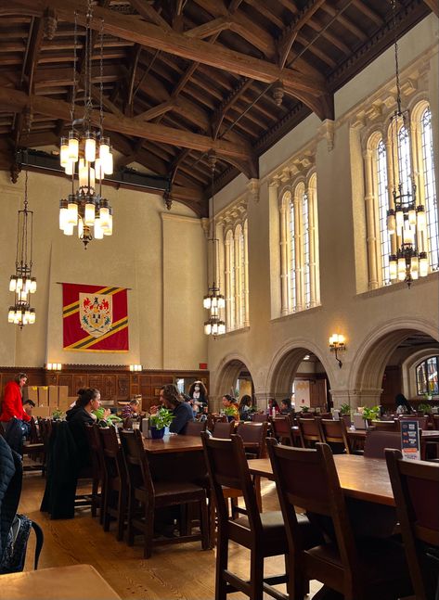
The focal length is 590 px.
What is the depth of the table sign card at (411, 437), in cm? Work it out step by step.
Edges: (409, 419), (411, 459)
Actual span ≈ 19.9 cm
Span in the image = sqrt((411 - 409)^2 + (459 - 419)^2) = 40 px
Distance = focal length * actual span / span in the image = 590 * 19.9 / 40 = 293.5 cm
